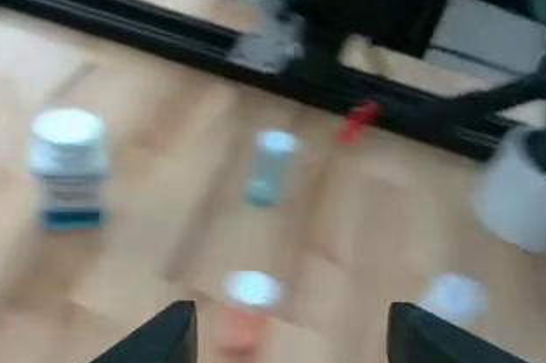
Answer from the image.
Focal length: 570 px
The maximum extent of the small white-capped bottle @ column 70, row 169 is roughly 9 centimeters.
